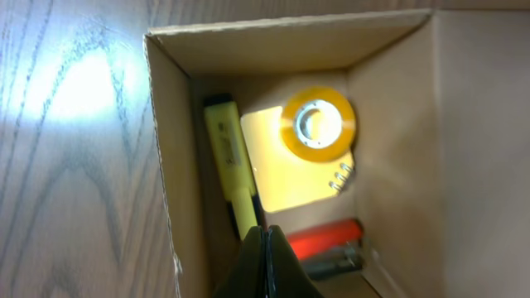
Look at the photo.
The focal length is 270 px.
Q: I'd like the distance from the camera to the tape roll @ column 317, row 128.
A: 200 millimeters
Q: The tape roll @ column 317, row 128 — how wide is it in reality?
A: 55 millimeters
